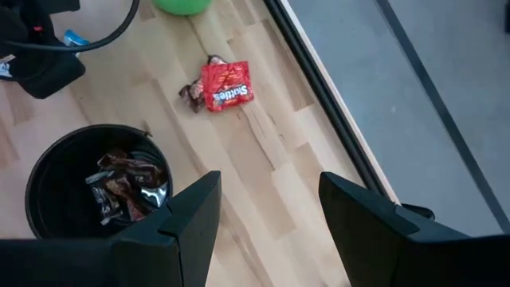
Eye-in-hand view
**Report x, y, z in centimetres for the round black plastic cup, relative to the camera, with axes x right, y down, z forward.**
-23.1, 7.7, 30.7

**Find the red pack in the camera frame (x right, y down, z forward) and report its coordinates in centimetres.**
-4.5, -10.1, 41.5

